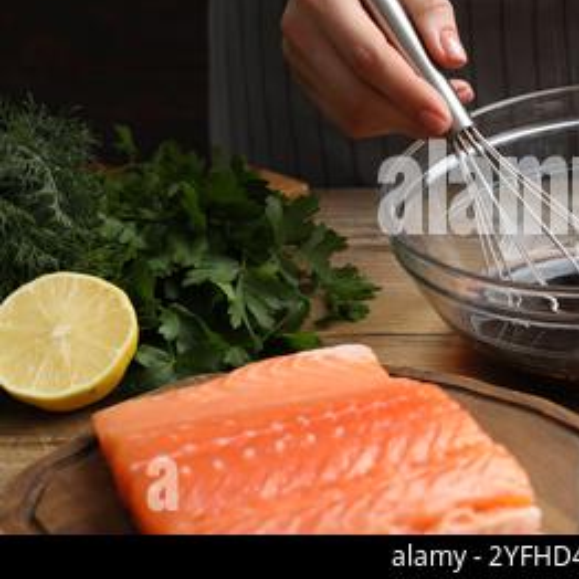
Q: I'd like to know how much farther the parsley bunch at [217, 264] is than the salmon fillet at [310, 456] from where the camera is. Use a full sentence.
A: Taking the salmon fillet at [310, 456] as the reference, the parsley bunch at [217, 264] is farther away by 7 in.
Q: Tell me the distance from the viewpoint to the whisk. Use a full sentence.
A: In camera coordinates, the whisk has a depth of 49 in.
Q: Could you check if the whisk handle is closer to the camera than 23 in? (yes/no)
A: No.
